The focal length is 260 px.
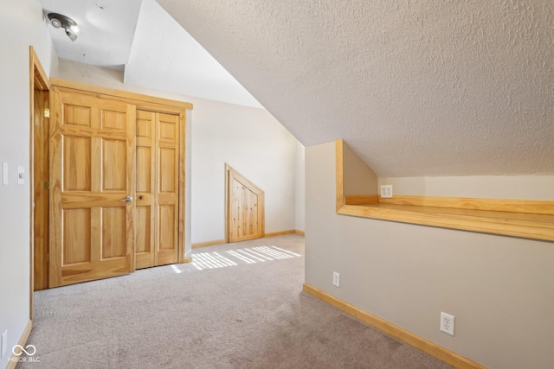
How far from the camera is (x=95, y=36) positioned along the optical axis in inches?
109

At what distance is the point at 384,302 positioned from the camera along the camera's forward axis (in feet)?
6.11

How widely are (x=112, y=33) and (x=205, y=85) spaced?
1.40 metres

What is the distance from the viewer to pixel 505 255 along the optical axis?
131 centimetres

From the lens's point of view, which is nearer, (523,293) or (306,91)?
(523,293)

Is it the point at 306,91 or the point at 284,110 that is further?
the point at 284,110

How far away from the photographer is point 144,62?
3260 millimetres

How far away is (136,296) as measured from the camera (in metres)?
2.42

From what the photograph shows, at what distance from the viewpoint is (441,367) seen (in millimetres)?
1474

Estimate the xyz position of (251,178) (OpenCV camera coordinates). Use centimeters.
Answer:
(-51, -12, 510)

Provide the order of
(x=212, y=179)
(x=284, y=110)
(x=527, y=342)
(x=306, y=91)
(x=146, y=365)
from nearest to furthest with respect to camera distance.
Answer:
(x=527, y=342)
(x=146, y=365)
(x=306, y=91)
(x=284, y=110)
(x=212, y=179)

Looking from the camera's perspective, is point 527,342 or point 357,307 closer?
point 527,342

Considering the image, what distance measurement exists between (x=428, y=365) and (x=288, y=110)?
1973mm

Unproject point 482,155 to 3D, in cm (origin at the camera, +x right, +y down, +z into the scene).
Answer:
(127, -18, 159)

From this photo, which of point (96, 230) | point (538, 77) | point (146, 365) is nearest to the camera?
point (538, 77)

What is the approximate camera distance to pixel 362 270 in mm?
2016

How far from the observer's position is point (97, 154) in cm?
282

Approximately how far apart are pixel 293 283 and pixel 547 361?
1903mm

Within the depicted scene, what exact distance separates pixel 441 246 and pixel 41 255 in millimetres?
3541

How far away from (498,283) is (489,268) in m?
0.08

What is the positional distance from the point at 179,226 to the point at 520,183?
3390mm

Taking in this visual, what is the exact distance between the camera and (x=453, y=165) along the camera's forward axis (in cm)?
181

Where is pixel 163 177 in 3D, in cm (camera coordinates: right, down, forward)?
(-147, -9, 333)
